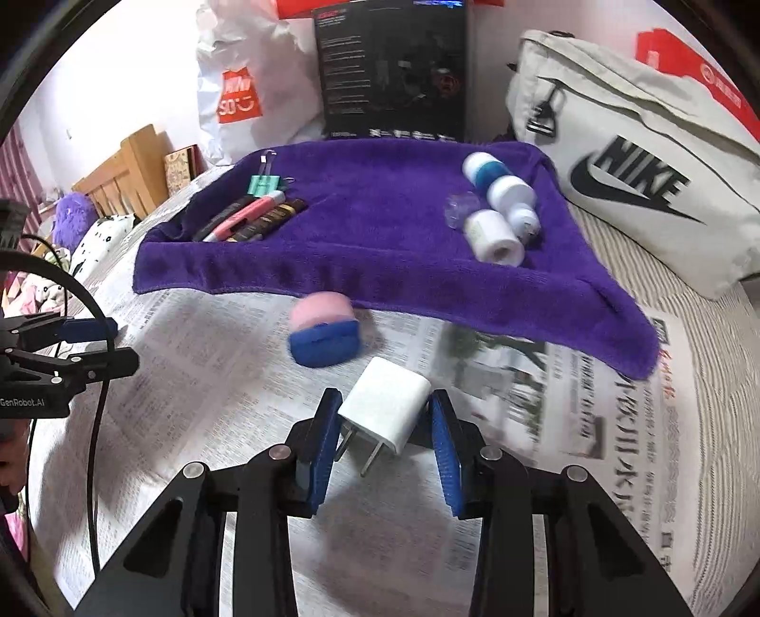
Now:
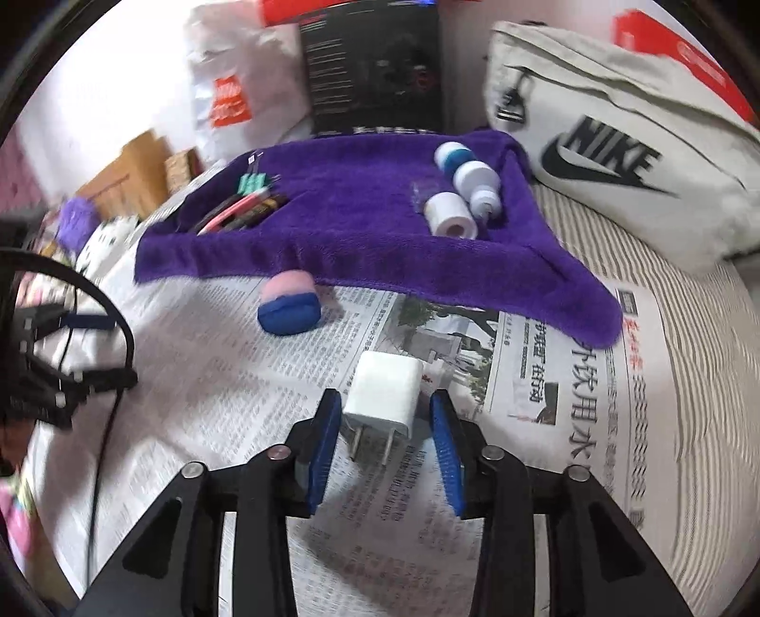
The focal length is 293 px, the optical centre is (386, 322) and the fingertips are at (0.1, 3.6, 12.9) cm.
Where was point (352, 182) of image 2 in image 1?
[380, 191]
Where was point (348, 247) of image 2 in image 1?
[393, 270]
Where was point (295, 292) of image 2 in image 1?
[335, 319]
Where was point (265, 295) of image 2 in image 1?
[298, 321]
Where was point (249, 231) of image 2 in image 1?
[268, 241]
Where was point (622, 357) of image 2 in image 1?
[657, 387]
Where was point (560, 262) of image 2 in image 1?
[610, 294]
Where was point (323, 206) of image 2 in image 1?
[349, 215]
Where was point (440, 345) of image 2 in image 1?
[494, 380]
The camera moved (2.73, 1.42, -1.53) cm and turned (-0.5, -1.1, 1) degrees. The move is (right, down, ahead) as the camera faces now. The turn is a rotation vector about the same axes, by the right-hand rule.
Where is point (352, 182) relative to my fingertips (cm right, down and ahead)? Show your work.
Match in image 1: (380, 191)
Lens distortion: too large to triangulate
Estimated depth ≈ 26.6 cm
Right of the camera ≈ -3.3 cm
Down from the camera ≈ -13.9 cm
From the fingertips = (right, down, depth) − fingertips = (-3.3, -13.9, 26.6) − (0.1, 3.6, 12.9) = (-3.4, -17.5, 13.7) cm
Between the fingers? no
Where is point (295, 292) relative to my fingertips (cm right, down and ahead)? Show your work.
Match in image 1: (335, 319)
Lens distortion: small
Without the rotation = (335, 319) rotated by (0.5, 1.1, -1) degrees = (341, 317)
Shift in x = 341 − 295 = 46 px
Pixels from centre = 341 − 386 = -45 px
Depth = (focal length × move right − pixels from centre × move ahead) / shift = (293 × 2.73 − (-45) × (-1.53)) / 46 = (799.89 − 68.85) / 46 = 731.04 / 46 = 15.9 cm
Right of the camera ≈ -5.1 cm
Down from the camera ≈ -1.7 cm
From the fingertips = (right, down, depth) − fingertips = (-5.1, -1.7, 15.9) − (0.1, 3.6, 12.9) = (-5.2, -5.3, 3.0) cm
Between the fingers? no
